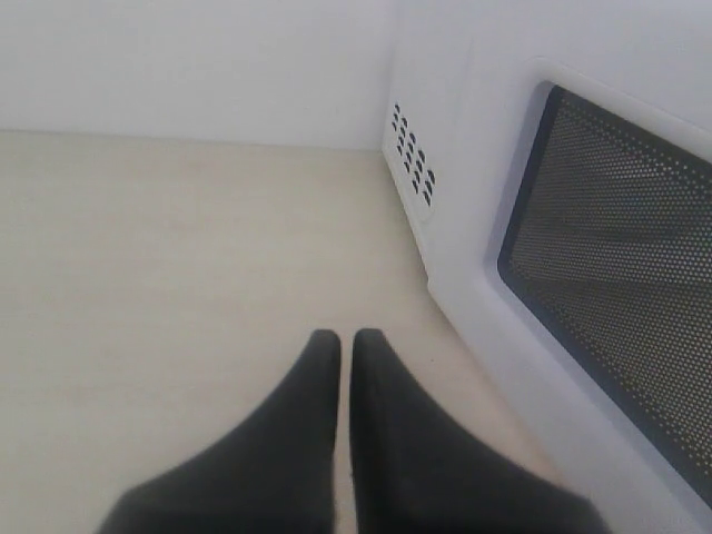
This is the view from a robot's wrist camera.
Seen from the camera, which is farther off, the point at [179, 300] or the point at [699, 264]?
The point at [179, 300] is farther.
Seen from the camera, which is farther off, the microwave at [445, 111] or the point at [115, 355]?
The microwave at [445, 111] is farther.
Seen from the camera, which is farther off, the point at [309, 453] or the point at [660, 106]?
The point at [660, 106] is farther.
What's the range from the camera to the point at [575, 265]?
Estimated at 284 mm.
Say the depth of the point at [635, 352].
250 mm, roughly.
How far is the point at [635, 352] located from the microwave at [445, 111]?
Somewhere around 235 mm.
